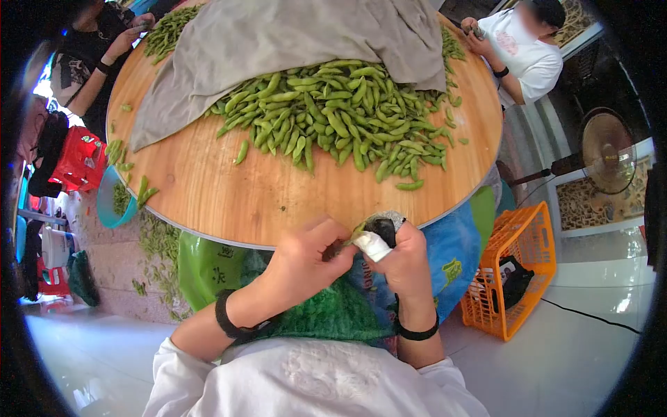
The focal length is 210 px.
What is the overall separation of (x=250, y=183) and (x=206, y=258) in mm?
164

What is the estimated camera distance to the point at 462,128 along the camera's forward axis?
1.180ft

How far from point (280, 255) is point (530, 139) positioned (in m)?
1.918

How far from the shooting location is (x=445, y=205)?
1.070 feet

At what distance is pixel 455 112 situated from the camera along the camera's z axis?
14.34 inches

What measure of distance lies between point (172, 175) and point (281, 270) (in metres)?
0.235

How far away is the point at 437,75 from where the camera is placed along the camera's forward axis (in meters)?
0.302

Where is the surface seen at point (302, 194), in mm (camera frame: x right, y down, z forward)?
(-45, -31, 288)

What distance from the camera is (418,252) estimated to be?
0.723 feet

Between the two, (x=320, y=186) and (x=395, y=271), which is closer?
(x=395, y=271)

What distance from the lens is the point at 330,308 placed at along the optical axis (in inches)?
11.72

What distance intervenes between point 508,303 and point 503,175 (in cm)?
100.8

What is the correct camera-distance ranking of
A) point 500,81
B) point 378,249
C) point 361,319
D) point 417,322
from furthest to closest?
point 500,81 → point 361,319 → point 417,322 → point 378,249

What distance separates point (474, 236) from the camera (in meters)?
0.399

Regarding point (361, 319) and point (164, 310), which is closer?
point (361, 319)

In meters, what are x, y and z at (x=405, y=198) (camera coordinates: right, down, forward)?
(0.108, -0.029, 0.315)

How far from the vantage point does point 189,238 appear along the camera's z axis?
1.085ft

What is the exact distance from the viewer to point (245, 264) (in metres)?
0.381

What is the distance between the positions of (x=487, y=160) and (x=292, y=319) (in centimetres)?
47.9

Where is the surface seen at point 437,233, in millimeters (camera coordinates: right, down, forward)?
(202, 32, 387)

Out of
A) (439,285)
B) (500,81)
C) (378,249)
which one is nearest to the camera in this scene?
(378,249)

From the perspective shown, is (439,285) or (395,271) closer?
(395,271)

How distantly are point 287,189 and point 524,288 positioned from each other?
32.28 inches
